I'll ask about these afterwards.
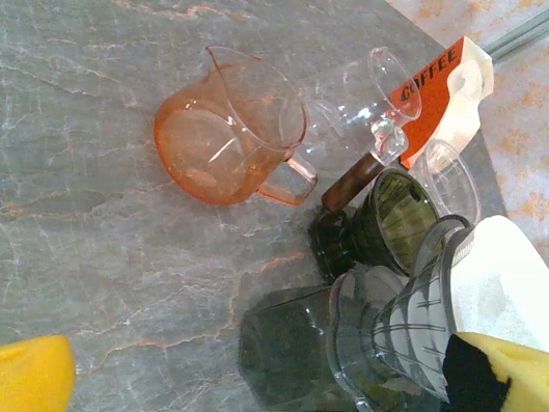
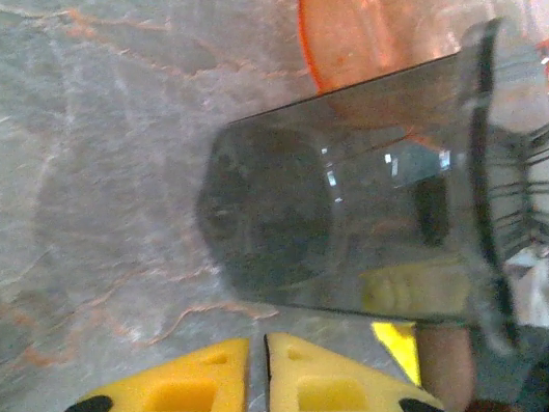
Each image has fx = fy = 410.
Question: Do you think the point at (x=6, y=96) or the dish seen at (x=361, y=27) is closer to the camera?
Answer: point at (x=6, y=96)

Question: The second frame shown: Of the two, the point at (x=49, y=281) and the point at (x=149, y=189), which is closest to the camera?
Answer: point at (x=49, y=281)

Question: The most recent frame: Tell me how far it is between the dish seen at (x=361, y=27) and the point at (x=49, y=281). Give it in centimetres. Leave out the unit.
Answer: 23.1

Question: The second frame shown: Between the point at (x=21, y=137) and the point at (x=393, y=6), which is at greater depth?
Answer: point at (x=393, y=6)

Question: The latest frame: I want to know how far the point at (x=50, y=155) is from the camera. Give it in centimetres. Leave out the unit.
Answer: 11.6

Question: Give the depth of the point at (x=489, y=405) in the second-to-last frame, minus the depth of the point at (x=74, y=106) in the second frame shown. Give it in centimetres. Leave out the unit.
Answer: -4.4

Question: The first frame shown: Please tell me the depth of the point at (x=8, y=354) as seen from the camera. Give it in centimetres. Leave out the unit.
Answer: 7.8

